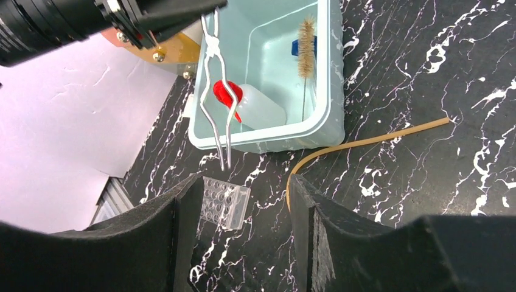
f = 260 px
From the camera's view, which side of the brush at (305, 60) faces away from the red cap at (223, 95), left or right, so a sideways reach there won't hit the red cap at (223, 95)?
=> right
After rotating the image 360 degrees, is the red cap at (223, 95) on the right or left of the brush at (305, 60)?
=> left
